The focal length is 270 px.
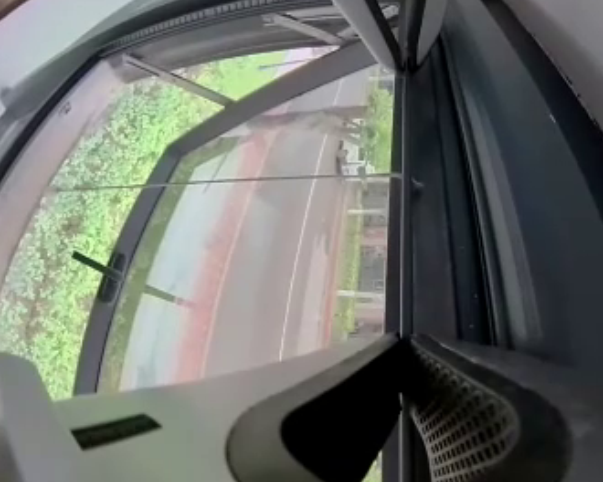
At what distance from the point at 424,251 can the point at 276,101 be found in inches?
20.80

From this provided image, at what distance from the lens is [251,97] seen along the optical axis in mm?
560

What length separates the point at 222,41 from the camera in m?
0.48

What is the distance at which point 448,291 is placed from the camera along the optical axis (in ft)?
0.36

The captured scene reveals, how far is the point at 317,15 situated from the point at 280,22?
0.07 meters

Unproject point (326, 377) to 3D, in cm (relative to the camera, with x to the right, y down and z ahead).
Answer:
(0.6, 4.2, 8.3)

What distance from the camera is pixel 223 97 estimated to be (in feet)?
2.04

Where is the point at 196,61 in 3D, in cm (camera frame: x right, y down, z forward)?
(-26.0, -38.4, 56.1)

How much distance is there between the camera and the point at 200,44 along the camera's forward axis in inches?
19.63

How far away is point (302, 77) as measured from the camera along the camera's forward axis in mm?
495

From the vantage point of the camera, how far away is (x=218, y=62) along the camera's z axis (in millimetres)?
560

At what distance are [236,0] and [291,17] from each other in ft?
0.36

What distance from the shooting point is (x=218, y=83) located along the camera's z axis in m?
0.61

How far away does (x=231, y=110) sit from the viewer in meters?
0.59

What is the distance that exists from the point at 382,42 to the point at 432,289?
173 millimetres

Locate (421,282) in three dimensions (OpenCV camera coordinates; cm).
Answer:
(5.2, 2.0, 11.6)
